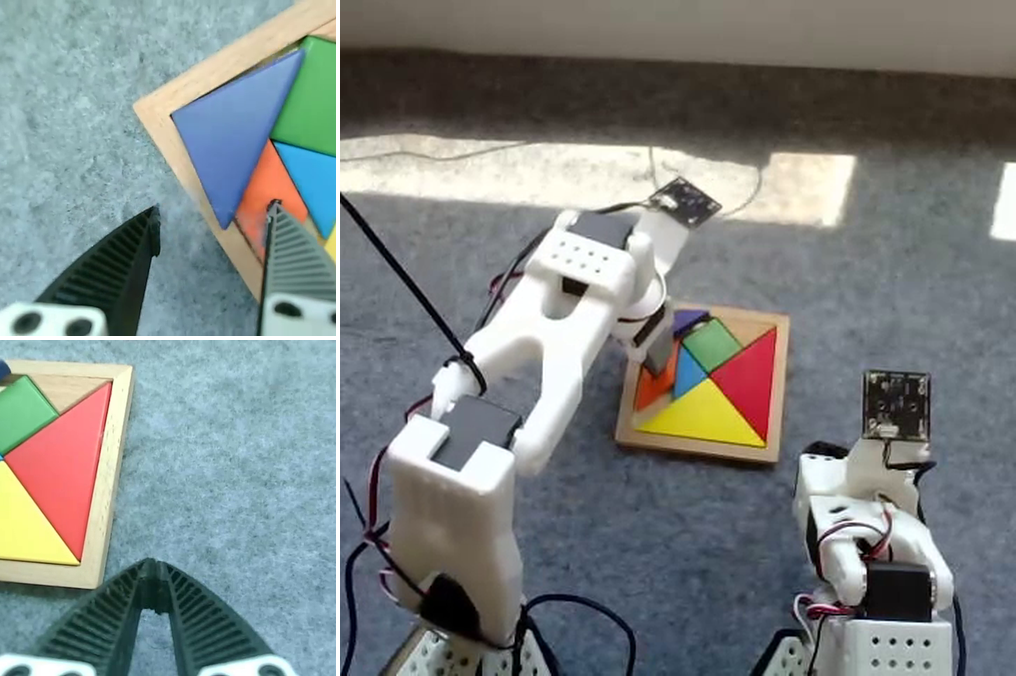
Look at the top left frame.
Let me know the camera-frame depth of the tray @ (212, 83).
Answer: The depth of the tray @ (212, 83) is 0.107 m.
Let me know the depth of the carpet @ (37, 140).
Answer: The depth of the carpet @ (37, 140) is 0.128 m.
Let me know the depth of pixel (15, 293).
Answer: The depth of pixel (15, 293) is 0.158 m.
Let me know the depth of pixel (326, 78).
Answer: The depth of pixel (326, 78) is 0.102 m.
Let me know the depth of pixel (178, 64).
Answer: The depth of pixel (178, 64) is 0.114 m.
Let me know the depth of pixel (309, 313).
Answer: The depth of pixel (309, 313) is 0.071 m.
